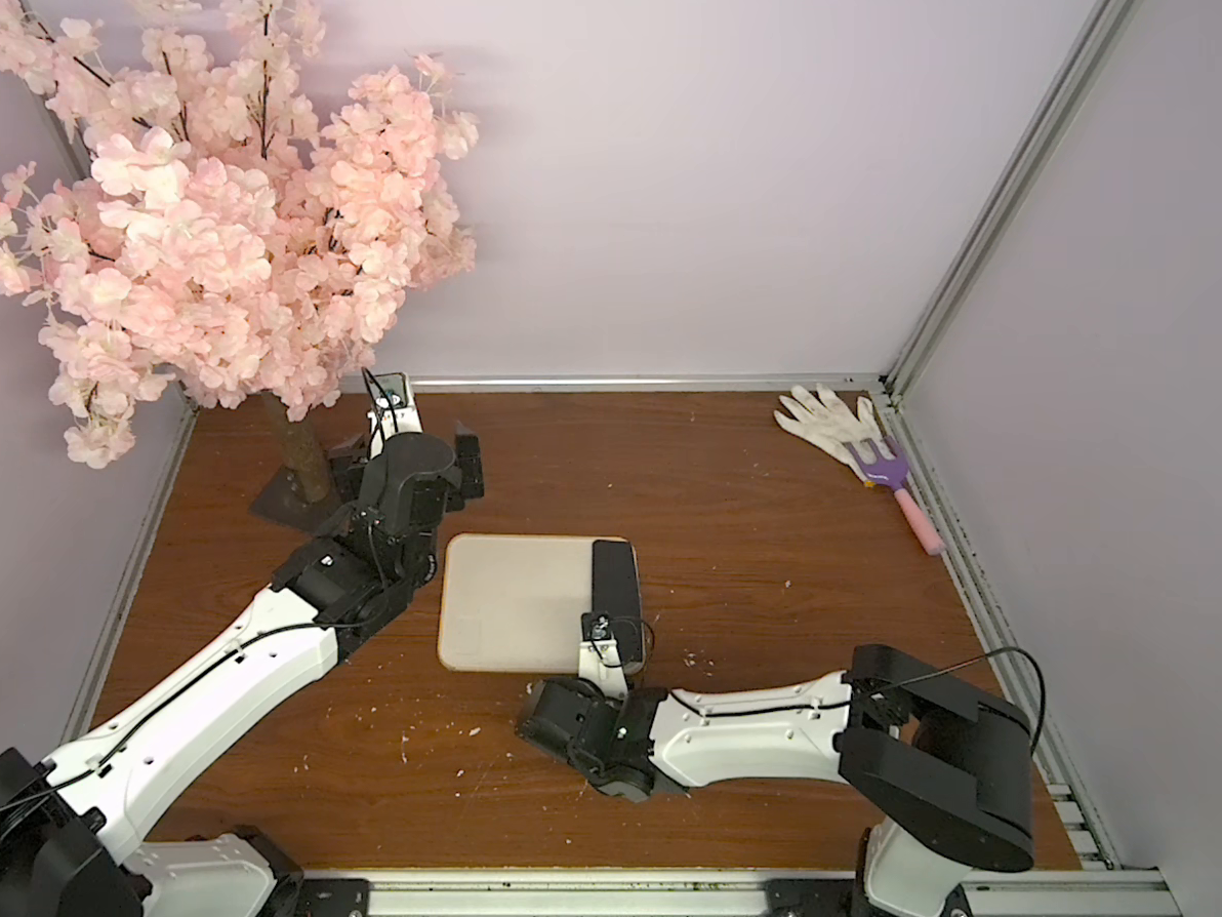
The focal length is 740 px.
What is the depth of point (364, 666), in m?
0.934
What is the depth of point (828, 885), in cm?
76.2
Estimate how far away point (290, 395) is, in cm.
83.0
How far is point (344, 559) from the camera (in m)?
0.563
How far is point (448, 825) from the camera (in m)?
0.816
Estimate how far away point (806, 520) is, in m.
1.080
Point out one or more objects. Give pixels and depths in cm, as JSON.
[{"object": "pink cherry blossom tree", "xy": [219, 205], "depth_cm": 55.8}, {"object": "purple pink garden rake", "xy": [890, 469], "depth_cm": 111.1}, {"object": "white work glove", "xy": [820, 422], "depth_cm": 117.9}]
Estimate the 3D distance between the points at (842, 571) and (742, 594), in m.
0.149
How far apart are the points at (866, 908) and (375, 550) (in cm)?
52.4
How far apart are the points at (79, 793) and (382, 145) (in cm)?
58.2
